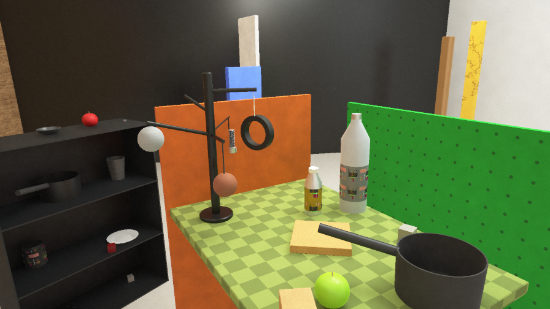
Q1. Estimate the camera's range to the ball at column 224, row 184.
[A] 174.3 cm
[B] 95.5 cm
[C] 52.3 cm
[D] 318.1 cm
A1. [B] 95.5 cm

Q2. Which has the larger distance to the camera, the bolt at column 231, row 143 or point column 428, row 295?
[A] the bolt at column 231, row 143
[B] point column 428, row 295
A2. [A] the bolt at column 231, row 143

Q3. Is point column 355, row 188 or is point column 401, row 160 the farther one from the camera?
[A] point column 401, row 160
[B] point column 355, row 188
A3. [A] point column 401, row 160

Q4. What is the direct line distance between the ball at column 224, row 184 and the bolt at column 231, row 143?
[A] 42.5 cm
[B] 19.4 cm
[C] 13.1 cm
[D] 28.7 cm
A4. [D] 28.7 cm

